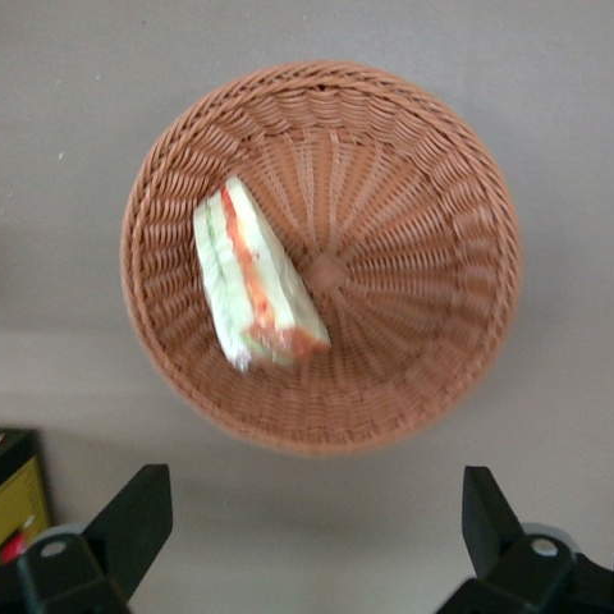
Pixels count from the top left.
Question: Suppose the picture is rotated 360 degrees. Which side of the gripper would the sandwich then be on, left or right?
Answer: left

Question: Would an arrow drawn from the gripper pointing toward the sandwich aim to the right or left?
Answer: left

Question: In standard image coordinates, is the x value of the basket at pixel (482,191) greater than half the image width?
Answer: yes

